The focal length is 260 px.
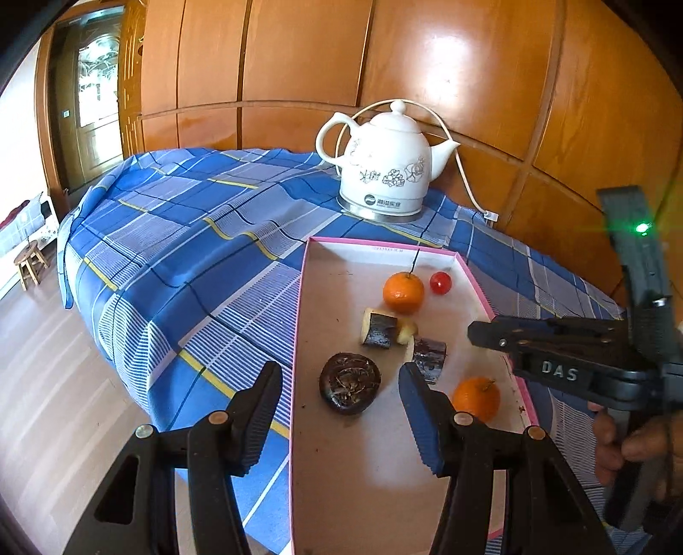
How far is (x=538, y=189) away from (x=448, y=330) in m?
0.42

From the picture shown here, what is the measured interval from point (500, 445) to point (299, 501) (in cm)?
12.8

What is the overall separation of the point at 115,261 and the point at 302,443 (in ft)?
1.13

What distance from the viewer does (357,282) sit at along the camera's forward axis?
281 millimetres

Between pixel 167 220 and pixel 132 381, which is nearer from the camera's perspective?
pixel 132 381

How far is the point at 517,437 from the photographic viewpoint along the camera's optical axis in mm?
64

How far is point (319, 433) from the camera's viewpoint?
0.536ft

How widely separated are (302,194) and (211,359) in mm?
335

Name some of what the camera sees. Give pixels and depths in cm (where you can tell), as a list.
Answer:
- small red fruit [441,283]: 27.1 cm
- white ceramic kettle [384,171]: 34.7 cm
- pink-rimmed shallow box [301,299]
- stool [26,261]
- dark round fruit [350,382]: 17.0 cm

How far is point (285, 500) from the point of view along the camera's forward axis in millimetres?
135

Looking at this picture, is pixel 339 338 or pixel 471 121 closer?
pixel 339 338

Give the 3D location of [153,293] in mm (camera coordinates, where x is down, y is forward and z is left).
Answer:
(-4, 231, 200)

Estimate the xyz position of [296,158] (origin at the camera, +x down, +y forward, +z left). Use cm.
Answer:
(-35.4, 59.5, 11.0)

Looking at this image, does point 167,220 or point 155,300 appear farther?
point 167,220

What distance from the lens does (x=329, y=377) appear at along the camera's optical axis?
0.572 feet

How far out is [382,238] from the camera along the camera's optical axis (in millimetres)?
359

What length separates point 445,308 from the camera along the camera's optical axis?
267mm

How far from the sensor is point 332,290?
267mm
